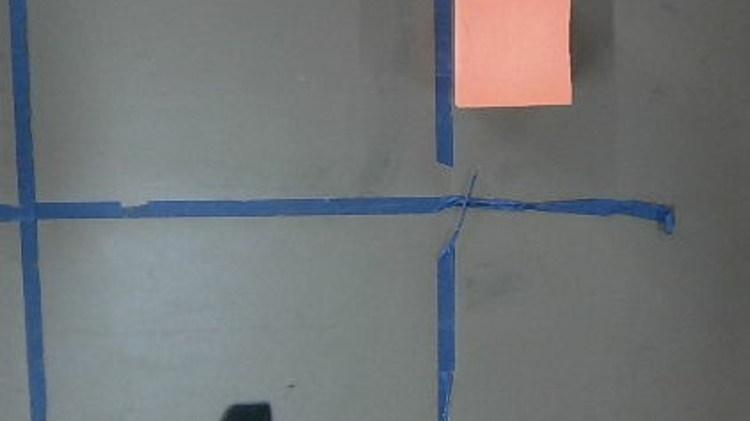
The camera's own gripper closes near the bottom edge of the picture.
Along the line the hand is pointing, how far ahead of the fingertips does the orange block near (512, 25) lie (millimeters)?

270 millimeters.

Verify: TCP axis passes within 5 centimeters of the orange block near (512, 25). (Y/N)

N

